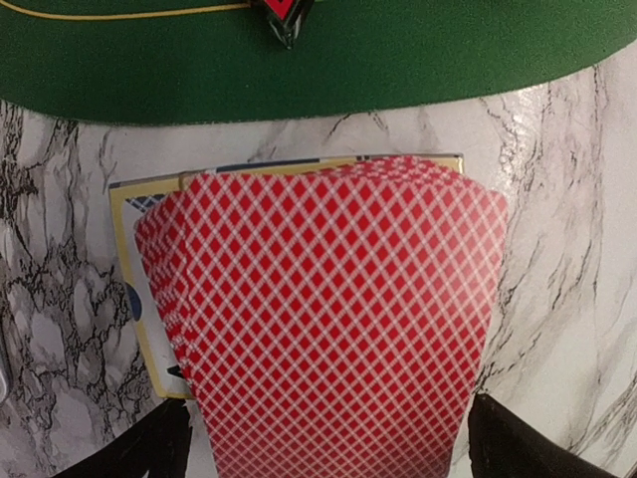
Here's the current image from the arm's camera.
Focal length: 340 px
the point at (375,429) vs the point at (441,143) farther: point at (441,143)
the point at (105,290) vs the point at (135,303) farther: point at (105,290)
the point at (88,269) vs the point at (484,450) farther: point at (88,269)
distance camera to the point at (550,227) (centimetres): 9.7
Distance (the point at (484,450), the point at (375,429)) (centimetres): 4.0
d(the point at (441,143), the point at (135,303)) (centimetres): 9.8
